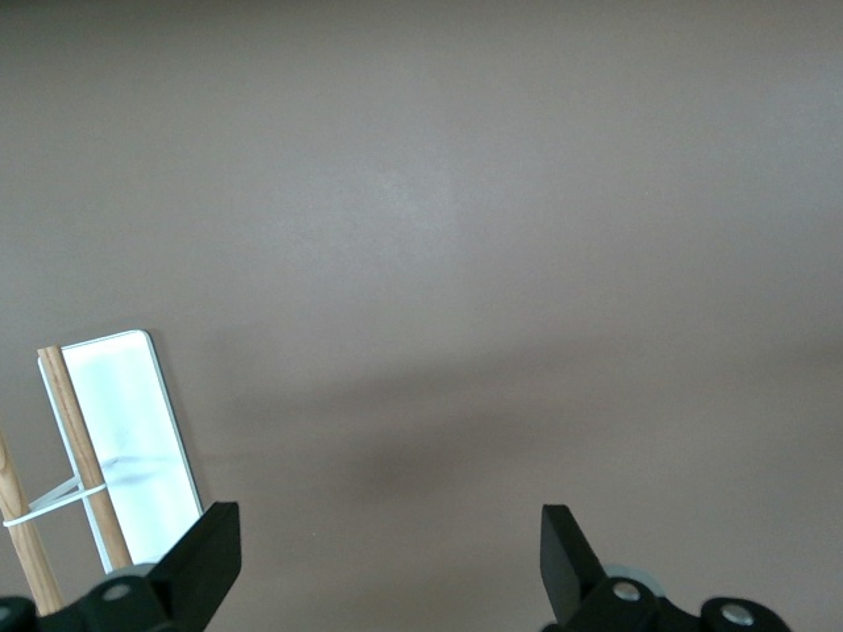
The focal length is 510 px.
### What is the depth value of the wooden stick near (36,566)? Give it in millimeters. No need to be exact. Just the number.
384

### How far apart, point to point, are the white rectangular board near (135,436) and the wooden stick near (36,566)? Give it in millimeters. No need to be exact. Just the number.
142

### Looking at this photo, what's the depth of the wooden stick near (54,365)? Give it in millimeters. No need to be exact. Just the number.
388

